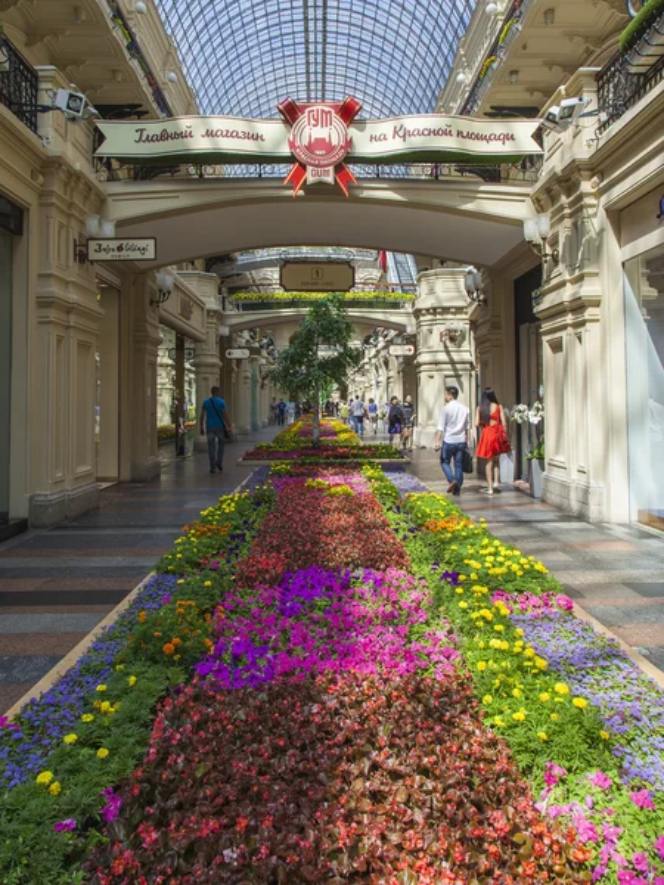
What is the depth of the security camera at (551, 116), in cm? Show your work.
Edge pixels: (553, 105), (553, 130)
Actual span ≈ 32.9 cm
Span in pixels = 130 − 105 = 25 px
Focal length ≈ 680 px
Distance from the camera = focal length × actual span / span in pixels = 680 × 32.9 / 25 = 894.9 cm
